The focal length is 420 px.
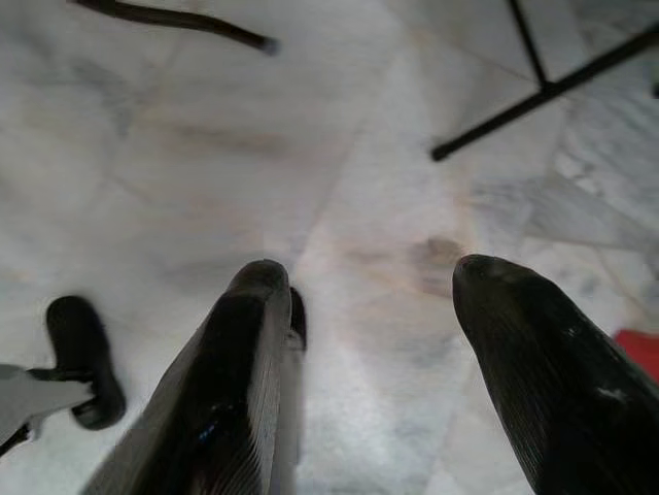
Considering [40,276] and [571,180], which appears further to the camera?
[571,180]

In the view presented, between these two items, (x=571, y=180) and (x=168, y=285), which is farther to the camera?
(x=571, y=180)

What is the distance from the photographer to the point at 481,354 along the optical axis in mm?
88

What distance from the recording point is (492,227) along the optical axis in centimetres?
67.8

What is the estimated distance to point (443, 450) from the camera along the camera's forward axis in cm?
64.1

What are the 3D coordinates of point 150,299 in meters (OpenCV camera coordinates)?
(-0.270, 0.083, 0.627)

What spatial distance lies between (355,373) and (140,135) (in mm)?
500

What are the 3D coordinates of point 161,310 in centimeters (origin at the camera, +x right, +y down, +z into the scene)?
(-25.4, 10.1, 62.7)

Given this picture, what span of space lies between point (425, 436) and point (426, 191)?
38.5 cm

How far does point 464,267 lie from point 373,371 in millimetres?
577

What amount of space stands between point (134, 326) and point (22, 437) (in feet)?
0.611

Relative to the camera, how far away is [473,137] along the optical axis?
24.52 inches

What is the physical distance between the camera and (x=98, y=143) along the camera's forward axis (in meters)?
0.643

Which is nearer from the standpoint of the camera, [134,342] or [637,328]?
[134,342]

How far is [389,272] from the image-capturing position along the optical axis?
2.153 feet

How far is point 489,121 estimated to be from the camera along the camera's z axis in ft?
1.974

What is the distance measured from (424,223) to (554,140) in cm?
27.6

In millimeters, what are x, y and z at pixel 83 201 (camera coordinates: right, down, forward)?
(-376, -66, 632)

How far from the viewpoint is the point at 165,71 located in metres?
0.662

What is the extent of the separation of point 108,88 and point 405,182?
0.496 metres

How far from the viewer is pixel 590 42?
0.760 meters
